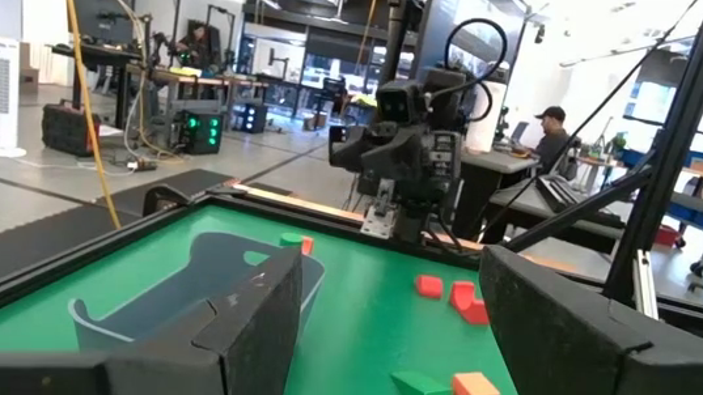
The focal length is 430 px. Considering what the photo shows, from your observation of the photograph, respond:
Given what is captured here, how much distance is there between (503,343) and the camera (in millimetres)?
94

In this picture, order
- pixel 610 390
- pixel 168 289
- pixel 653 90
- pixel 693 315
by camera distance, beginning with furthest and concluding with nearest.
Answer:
pixel 653 90
pixel 693 315
pixel 168 289
pixel 610 390

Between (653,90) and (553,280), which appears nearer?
(553,280)

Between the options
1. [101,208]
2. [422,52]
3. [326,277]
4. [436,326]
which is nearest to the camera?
[436,326]

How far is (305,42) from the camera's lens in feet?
17.608

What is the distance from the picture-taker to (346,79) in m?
5.419

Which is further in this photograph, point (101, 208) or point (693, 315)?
point (101, 208)

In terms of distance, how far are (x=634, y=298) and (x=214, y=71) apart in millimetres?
5164

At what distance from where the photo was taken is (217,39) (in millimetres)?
5085

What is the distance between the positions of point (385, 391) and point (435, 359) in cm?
8.8

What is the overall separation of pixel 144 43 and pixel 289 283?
4.721 m

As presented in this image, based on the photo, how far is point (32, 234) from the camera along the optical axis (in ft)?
7.632

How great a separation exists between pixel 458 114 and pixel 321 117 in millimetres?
5089

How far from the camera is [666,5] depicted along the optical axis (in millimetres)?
4191

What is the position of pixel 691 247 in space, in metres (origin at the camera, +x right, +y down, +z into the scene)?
(3.559, 0.527, 4.411)

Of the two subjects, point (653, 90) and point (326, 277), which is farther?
point (653, 90)

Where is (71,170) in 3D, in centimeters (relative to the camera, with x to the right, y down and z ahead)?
(-229.5, -22.0, 343.4)

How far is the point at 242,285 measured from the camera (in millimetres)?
82

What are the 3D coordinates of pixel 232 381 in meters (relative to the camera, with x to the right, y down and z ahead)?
(-0.018, 0.027, 0.062)

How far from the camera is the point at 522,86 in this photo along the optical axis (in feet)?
15.478

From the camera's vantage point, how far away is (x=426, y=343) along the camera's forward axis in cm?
49.0

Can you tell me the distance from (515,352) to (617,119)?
17.159 ft

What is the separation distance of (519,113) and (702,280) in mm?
2309
